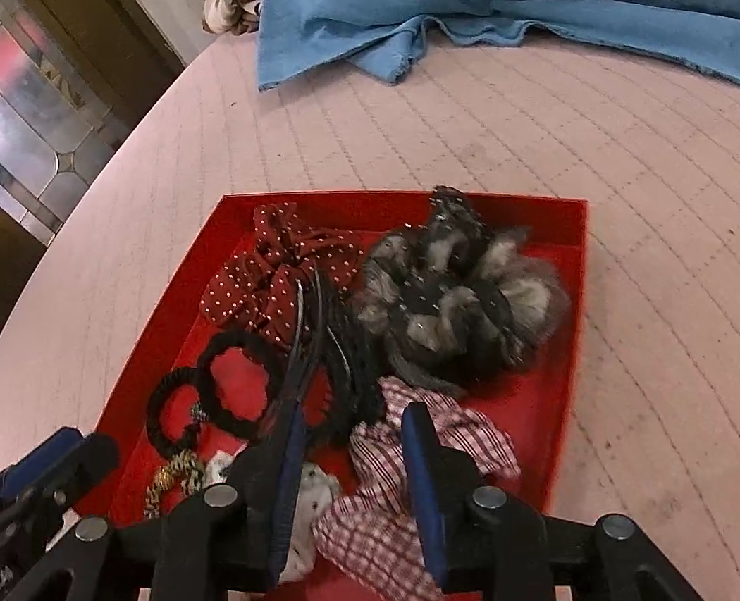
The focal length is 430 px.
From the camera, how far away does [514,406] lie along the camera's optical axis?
18.3 centimetres

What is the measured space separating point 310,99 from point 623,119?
0.29m

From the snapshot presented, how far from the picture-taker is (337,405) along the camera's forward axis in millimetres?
177

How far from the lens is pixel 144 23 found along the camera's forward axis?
810mm

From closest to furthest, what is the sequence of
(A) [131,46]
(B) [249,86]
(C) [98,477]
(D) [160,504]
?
(C) [98,477]
(D) [160,504]
(B) [249,86]
(A) [131,46]

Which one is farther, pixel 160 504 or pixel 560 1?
pixel 560 1

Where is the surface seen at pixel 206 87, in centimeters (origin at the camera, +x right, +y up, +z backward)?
(-22.8, 30.2, -52.6)

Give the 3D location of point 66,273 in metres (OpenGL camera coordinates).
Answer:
(-0.358, 0.032, -0.421)

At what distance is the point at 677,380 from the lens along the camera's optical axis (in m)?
0.16

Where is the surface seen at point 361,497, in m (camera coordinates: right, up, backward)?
(-0.003, -0.076, -0.155)

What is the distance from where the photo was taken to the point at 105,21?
2.384 feet

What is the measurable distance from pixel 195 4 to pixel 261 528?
1.21 metres

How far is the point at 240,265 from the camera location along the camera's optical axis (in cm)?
25.1

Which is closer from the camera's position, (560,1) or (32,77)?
(560,1)

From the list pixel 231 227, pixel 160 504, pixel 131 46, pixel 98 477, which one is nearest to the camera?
pixel 98 477

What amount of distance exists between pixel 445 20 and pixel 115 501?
0.51 meters

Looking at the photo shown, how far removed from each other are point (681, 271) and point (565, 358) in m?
0.09

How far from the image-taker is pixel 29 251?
71.9 centimetres

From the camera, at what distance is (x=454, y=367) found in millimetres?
169

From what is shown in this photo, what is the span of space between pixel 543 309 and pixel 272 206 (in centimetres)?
16.7

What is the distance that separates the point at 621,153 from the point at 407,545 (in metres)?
0.26

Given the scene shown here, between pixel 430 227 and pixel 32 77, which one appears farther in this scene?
pixel 32 77

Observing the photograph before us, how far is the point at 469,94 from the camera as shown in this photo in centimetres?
32.3
